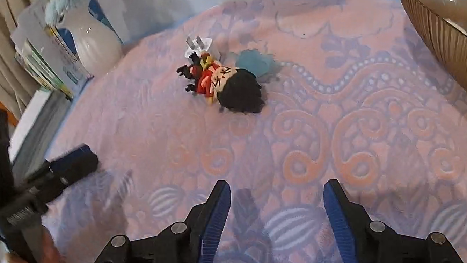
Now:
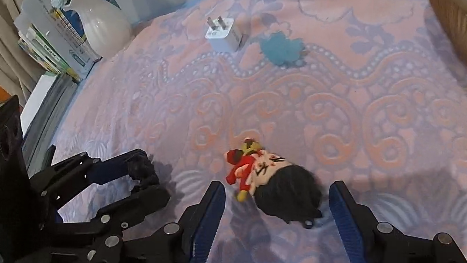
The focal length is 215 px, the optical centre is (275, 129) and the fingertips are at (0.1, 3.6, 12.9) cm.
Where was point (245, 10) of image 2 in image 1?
[224, 29]
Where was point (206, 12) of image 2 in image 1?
[189, 32]
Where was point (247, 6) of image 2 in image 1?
[227, 26]
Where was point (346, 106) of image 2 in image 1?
[316, 123]
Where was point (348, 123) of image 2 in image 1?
[317, 139]
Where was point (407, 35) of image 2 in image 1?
[384, 46]
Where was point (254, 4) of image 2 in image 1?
[233, 23]
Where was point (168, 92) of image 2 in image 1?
[150, 112]
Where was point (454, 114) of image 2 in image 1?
[433, 124]
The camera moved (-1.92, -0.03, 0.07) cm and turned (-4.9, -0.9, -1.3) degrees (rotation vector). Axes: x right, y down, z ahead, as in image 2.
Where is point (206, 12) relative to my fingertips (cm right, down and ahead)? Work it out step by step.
In image 1: (189, 32)
Lens distortion: too large to triangulate
Depth ≈ 25.2 cm
Right of the camera ≈ -9.4 cm
Down from the camera ≈ -15.9 cm
Offset = (right, down, depth) - fingertips = (-9.4, -15.9, 25.2) - (0.1, 3.6, 12.9) = (-9.5, -19.5, 12.3) cm
Would the fingertips close on that exact spot? no
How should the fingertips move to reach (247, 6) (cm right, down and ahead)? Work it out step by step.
In image 1: (227, 26)
Lens distortion: too large to triangulate
Depth ≈ 22.9 cm
Right of the camera ≈ -3.4 cm
Down from the camera ≈ -14.8 cm
Offset = (right, down, depth) - fingertips = (-3.4, -14.8, 22.9) - (0.1, 3.6, 12.9) = (-3.5, -18.4, 10.0) cm
Would the fingertips close on that exact spot? no
